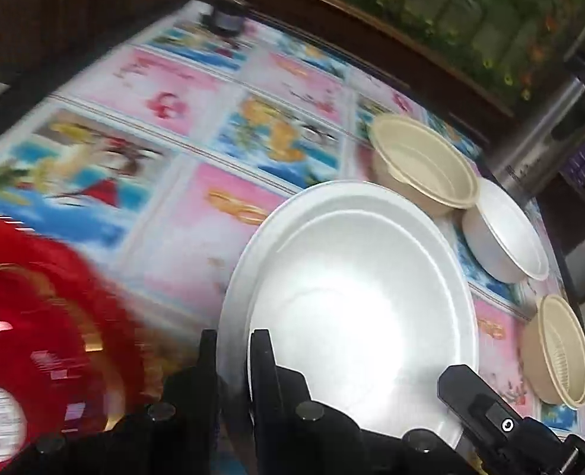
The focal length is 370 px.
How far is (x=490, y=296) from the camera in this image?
371 mm

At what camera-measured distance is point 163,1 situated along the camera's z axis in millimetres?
485

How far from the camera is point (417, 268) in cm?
17.4

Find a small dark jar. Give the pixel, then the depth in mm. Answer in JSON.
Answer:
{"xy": [228, 13], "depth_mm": 441}

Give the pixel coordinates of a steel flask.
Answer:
(548, 129)

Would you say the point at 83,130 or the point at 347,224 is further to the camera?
the point at 83,130

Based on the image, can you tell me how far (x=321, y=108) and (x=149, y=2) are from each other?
1.058 meters

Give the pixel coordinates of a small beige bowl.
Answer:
(560, 348)

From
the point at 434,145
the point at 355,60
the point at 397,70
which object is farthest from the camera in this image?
the point at 397,70

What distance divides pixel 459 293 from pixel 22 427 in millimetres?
226

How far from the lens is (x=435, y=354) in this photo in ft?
0.548

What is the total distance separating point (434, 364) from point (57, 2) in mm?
1509

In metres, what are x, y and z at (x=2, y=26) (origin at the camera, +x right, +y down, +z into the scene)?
(-1.108, -0.876, 0.932)

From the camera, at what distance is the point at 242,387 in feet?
0.334

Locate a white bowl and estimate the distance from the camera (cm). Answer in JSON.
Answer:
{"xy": [506, 230], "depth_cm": 43.6}

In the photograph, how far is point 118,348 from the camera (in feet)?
0.487

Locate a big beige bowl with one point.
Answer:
[423, 174]

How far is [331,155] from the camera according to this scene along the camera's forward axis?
382 mm

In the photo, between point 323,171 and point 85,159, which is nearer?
point 85,159

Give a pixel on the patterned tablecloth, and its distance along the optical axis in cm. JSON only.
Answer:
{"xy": [180, 111], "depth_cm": 32.2}

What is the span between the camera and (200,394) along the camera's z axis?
8.3cm

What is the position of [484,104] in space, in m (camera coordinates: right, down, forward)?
(0.749, -0.498, 1.196)

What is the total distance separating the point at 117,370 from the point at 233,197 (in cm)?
17.0
